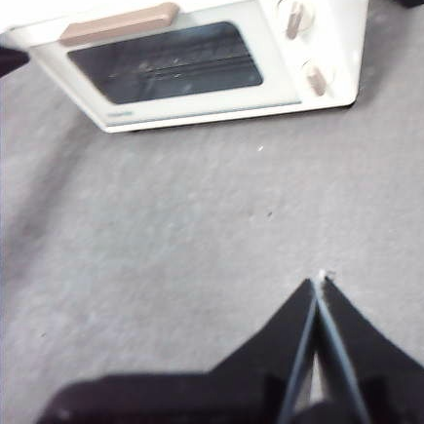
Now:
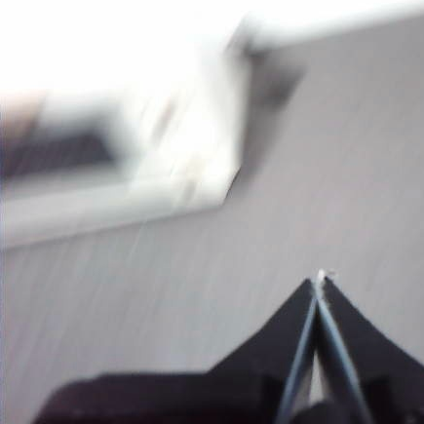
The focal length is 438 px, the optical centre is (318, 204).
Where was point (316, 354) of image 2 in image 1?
on the gripper
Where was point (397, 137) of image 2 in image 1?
out of view
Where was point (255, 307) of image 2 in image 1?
[373, 226]
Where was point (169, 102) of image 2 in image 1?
[300, 3]
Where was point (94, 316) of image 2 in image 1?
[222, 218]
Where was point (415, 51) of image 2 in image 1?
out of view
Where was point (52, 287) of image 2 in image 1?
[185, 188]
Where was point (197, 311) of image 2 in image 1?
[316, 223]
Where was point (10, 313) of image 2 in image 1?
[150, 208]
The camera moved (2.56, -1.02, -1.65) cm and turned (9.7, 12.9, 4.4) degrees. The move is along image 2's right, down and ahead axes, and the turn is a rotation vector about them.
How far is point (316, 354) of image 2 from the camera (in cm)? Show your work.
Match in image 1: it moves with the camera, so can't triangulate
Depth by eye ≈ 12.2 cm
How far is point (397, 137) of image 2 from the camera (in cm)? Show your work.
Match in image 1: out of view, so can't triangulate
Depth by eye ≈ 59.5 cm
